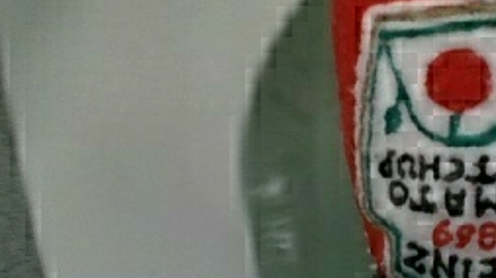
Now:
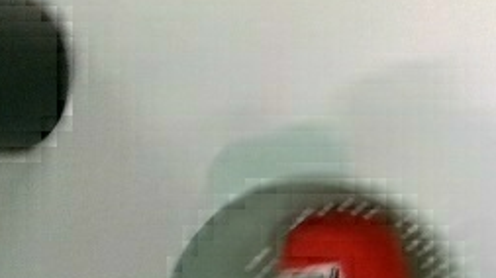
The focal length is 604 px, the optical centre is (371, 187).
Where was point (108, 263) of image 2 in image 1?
out of view
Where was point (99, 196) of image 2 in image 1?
out of view
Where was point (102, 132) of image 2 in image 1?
out of view
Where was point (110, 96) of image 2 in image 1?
out of view
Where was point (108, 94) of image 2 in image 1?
out of view
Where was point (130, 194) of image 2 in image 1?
out of view
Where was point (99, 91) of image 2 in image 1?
out of view
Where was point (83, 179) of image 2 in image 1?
out of view
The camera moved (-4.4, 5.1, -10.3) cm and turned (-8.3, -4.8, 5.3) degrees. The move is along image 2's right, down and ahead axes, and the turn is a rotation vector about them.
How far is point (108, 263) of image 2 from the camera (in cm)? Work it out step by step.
In image 1: out of view, so can't triangulate
Estimated depth ≈ 31.4 cm
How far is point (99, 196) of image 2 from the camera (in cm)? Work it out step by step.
In image 1: out of view, so can't triangulate
Estimated depth ≈ 31.3 cm
